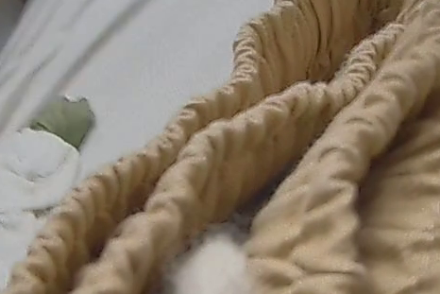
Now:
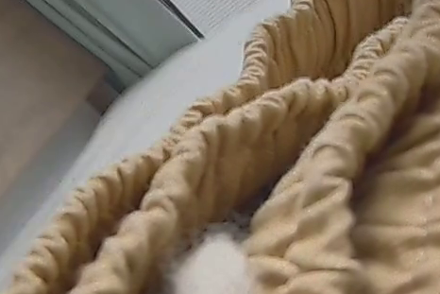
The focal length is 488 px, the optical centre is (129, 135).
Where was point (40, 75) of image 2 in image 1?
out of view
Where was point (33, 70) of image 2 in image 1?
out of view
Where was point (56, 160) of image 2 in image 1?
out of view
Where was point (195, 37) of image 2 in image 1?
out of view
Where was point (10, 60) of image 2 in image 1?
out of view
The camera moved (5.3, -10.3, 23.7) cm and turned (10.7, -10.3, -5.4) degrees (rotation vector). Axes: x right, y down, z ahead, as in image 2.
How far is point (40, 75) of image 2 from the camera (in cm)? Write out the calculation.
In image 1: out of view, so can't triangulate
Estimated depth ~ 122.0 cm
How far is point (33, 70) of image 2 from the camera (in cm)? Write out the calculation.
In image 1: out of view, so can't triangulate
Estimated depth ~ 121.3 cm
